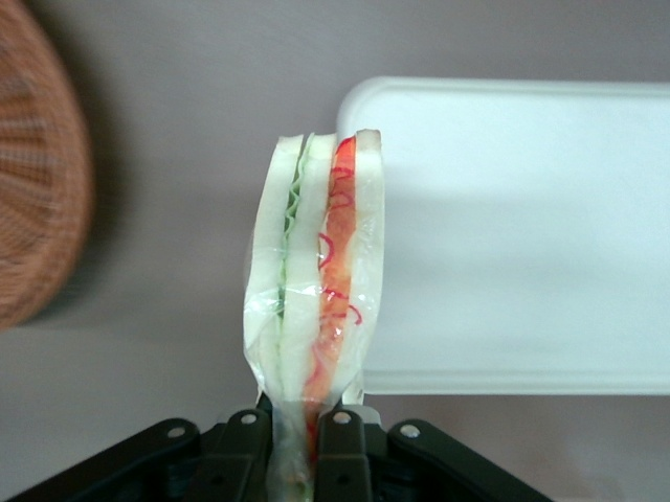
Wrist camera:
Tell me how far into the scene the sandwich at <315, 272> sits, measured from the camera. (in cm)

14

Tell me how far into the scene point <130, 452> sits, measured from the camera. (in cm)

10

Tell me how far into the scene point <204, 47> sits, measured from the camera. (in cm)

29

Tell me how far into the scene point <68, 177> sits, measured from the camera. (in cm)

26

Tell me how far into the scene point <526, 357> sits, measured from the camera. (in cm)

37

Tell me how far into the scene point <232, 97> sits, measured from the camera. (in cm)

30

